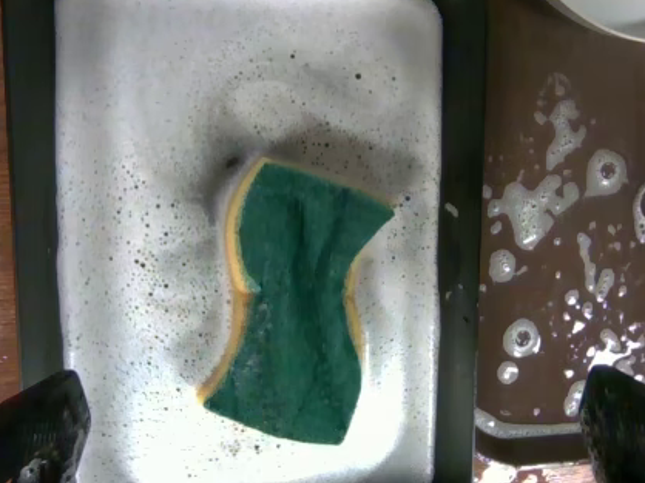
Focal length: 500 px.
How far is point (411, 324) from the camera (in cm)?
25.5
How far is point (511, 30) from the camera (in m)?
0.26
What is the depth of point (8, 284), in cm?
22.3
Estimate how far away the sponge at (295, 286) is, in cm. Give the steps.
Physical size ≈ 11.5 cm
Opposite edges: (268, 434), (316, 176)
Apparent size = sqrt((316 - 268)^2 + (434 - 176)^2) = 262 px
Depth = focal length * physical size / apparent size = 500 * 11.5 / 262 = 21.9 cm
